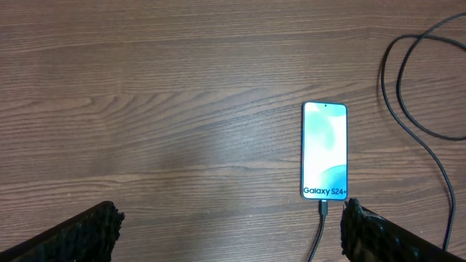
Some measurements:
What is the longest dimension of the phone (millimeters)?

157 mm

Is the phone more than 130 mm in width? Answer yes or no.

no

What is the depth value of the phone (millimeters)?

378 mm

